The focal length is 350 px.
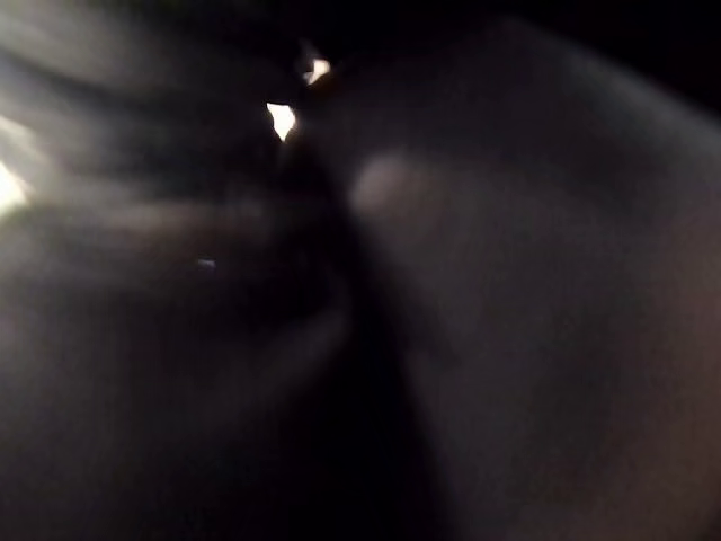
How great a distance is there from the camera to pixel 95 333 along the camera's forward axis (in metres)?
0.045

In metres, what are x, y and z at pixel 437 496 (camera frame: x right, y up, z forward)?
(0.011, -0.024, 0.041)

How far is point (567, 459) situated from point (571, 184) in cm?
3.9

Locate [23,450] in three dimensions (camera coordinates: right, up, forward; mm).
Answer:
(-33, -17, 36)

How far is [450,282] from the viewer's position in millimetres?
55

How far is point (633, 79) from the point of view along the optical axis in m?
0.053

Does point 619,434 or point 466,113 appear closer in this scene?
point 619,434

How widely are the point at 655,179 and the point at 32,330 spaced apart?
0.278ft

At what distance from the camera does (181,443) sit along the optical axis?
0.041 metres

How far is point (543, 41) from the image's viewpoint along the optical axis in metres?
0.058

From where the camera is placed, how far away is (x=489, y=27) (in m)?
0.060

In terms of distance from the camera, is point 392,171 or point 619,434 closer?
point 619,434

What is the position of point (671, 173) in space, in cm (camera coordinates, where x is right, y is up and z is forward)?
(4.6, 1.6, 5.0)

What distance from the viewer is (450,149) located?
0.203 ft

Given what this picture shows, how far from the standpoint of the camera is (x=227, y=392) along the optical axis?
4.5 cm

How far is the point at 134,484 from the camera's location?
0.036 m

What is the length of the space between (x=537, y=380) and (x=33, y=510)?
78 millimetres

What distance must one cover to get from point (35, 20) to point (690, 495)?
138 mm

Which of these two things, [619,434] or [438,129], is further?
[438,129]
